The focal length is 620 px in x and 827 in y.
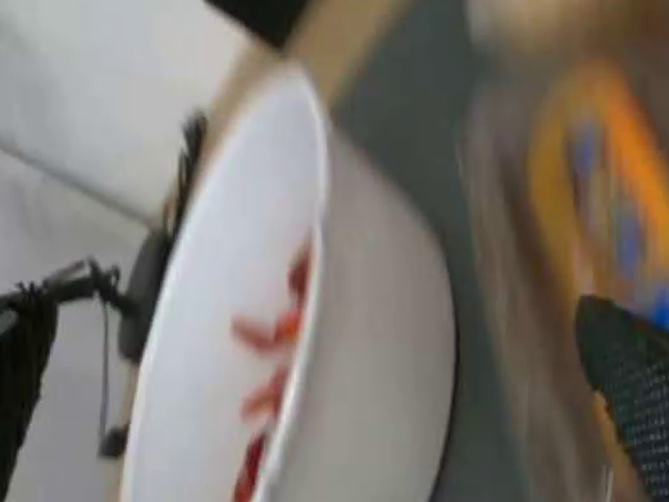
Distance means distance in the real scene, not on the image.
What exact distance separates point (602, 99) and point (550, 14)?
3.3cm

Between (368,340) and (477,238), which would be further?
(477,238)

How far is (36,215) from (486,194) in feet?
2.830

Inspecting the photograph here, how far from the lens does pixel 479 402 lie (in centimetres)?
27.5

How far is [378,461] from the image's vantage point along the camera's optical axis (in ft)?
0.842

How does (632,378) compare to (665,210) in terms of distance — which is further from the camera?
(665,210)

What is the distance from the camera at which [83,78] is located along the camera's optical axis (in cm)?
84.4

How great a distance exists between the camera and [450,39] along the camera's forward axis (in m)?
0.381

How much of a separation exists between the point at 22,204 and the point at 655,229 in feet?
3.091

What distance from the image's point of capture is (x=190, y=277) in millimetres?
424

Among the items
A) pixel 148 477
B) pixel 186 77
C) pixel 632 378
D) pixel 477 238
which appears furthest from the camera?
pixel 186 77

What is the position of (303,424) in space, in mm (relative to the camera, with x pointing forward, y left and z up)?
(230, 12, -48)

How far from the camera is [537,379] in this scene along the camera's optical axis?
25.4cm

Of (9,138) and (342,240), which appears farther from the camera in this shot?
(9,138)

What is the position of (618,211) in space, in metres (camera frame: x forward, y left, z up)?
(0.248, -0.106, 0.010)

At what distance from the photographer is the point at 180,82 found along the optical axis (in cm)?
84.7

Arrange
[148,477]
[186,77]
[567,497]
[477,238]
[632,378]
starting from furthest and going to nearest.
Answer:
[186,77], [148,477], [477,238], [567,497], [632,378]

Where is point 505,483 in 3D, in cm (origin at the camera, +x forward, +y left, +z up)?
(25.3, -6.8, -7.0)

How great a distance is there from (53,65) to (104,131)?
0.102 m

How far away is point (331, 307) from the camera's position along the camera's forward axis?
23.9cm

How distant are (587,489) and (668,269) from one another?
0.063 m

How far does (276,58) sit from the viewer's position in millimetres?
671

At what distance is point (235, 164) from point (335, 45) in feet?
0.608
